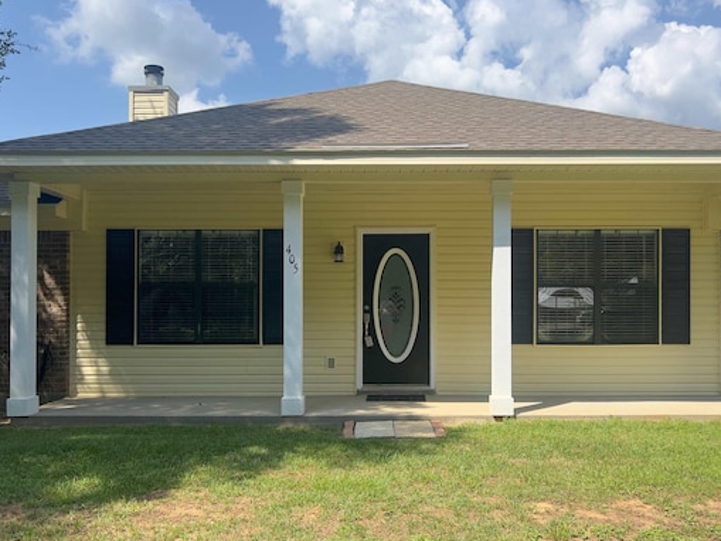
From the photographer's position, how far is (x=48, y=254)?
8.00m

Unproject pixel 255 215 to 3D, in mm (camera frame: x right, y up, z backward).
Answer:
(-1395, 730, -8075)

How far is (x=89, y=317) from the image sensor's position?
813 cm

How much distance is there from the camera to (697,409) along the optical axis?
22.0 ft

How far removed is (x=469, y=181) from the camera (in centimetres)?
671

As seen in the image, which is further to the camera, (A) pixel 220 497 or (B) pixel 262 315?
(B) pixel 262 315

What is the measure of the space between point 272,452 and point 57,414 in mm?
3014

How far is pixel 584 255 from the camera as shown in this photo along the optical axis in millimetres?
7881

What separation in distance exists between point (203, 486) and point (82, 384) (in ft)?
14.5

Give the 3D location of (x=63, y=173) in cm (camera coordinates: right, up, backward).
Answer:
(-312, 102, -643)

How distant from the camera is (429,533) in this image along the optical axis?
3516 millimetres

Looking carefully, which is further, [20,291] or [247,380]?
[247,380]

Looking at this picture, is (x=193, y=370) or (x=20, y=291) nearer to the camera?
(x=20, y=291)

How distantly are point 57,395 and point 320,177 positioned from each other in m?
4.60

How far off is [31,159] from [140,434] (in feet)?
9.68

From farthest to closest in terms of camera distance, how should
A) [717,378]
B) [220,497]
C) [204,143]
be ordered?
1. [717,378]
2. [204,143]
3. [220,497]

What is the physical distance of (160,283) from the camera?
8087 millimetres

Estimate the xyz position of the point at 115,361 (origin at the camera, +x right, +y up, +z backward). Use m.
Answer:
(-3.24, -1.21, -8.09)

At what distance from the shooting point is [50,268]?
801 centimetres

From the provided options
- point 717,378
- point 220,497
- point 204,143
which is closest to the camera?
point 220,497

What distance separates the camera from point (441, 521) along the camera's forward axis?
12.1 feet

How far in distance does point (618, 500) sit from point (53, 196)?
7069 mm

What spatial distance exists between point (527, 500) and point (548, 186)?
477cm
